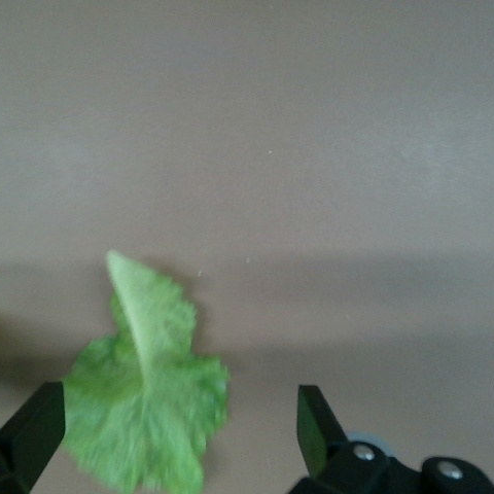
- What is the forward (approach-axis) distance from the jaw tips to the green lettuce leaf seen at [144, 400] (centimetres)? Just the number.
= 8.7
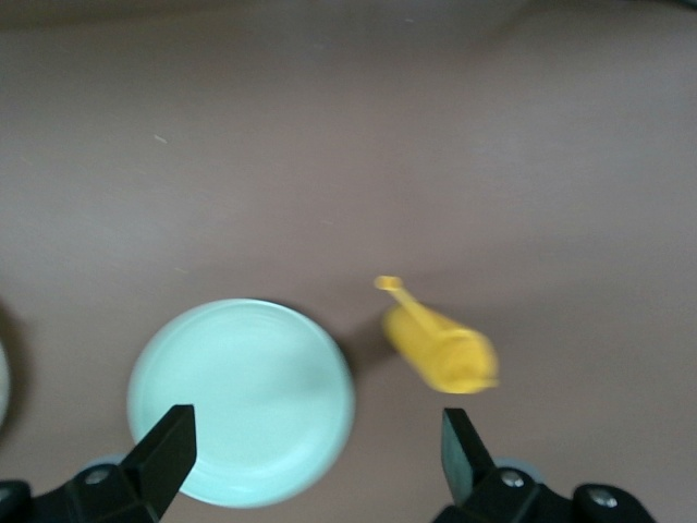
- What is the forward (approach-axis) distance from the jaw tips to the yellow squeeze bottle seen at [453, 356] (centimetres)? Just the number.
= 12.2
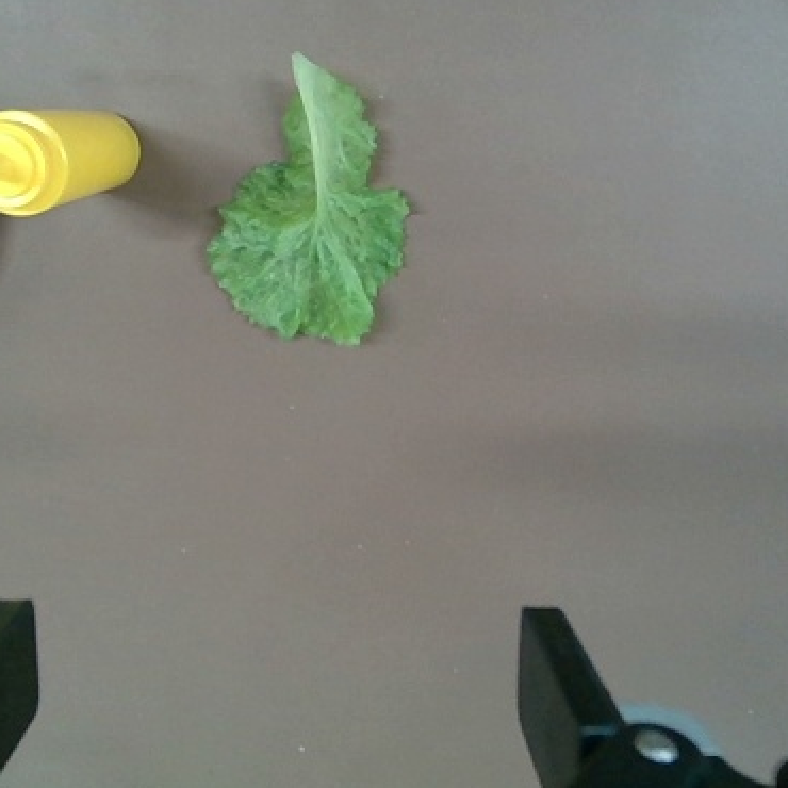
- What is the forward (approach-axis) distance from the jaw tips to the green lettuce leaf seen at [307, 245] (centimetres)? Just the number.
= 34.6
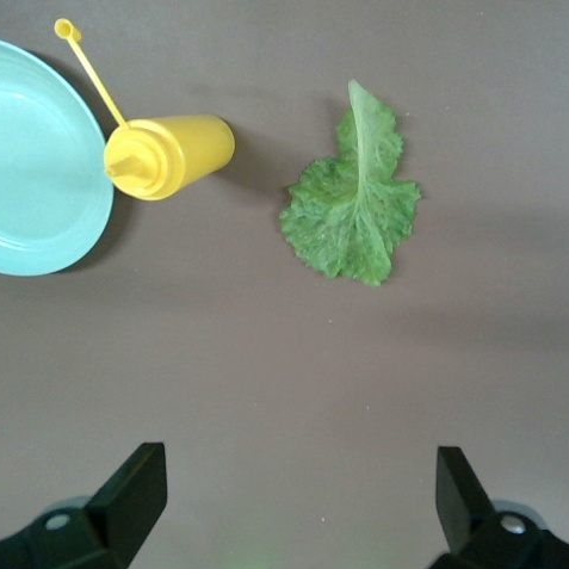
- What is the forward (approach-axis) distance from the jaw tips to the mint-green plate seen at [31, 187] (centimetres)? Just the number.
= 26.9
